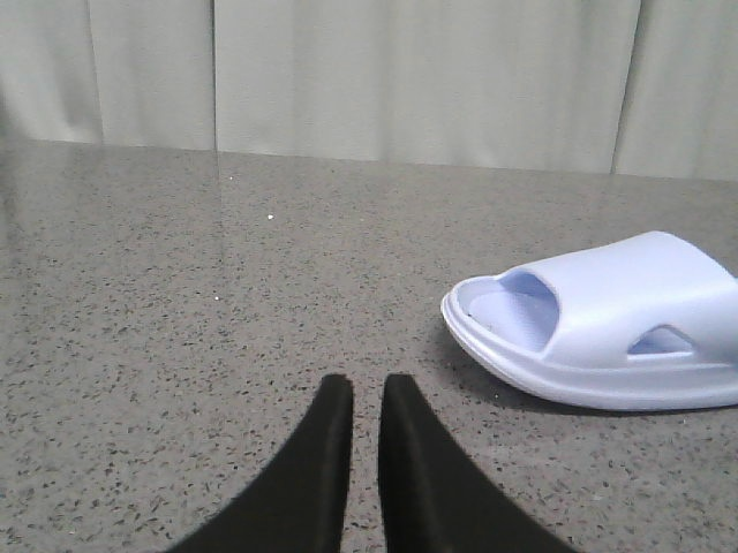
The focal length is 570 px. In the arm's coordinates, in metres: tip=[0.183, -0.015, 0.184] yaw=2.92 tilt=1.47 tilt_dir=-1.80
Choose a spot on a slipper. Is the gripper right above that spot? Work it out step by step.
Slipper: pixel (600, 330)
Going straight down, the gripper lands: below the picture
Gap right in the picture ≈ 0.105 m
Gap up in the picture ≈ 0.118 m
Picture right, in the arm's axes = (cos(yaw), sin(yaw)) = (cos(2.92), sin(2.92)) = (-0.976, 0.220)
Picture up, in the arm's axes = (-sin(yaw), cos(yaw)) = (-0.220, -0.976)
Move = gap right × picture right + gap up × picture up = 0.105 × (-0.976, 0.220) + 0.118 × (-0.220, -0.976) = (-0.128, -0.092) m
Target = tip + move = (0.183, -0.015) + (-0.128, -0.092) = (0.055, -0.107) m
Distance to move = √((-0.128)² + (-0.092)²) = 0.158 m
Lined up (within 0.02 m)? 0.158 ≥ 0.02, so no
